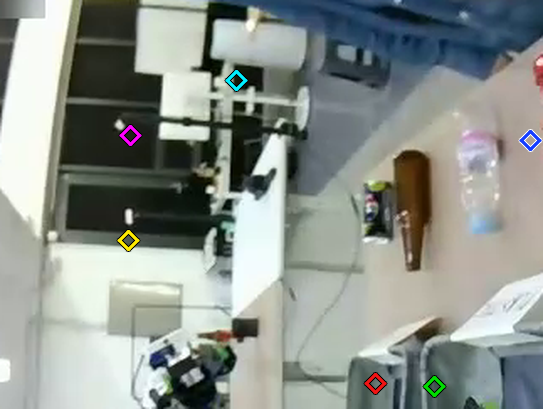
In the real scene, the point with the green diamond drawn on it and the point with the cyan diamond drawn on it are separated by 15 ft, point to point.
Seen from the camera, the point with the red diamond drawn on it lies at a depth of 3 ft.
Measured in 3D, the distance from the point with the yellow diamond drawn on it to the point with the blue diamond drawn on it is 16 ft.
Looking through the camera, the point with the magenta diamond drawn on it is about 17 ft away.
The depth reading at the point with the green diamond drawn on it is 2 ft.
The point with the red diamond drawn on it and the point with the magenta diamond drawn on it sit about 15 ft from each other.
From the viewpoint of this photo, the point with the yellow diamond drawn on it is 17 ft away.
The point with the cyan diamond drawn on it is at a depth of 16 ft.
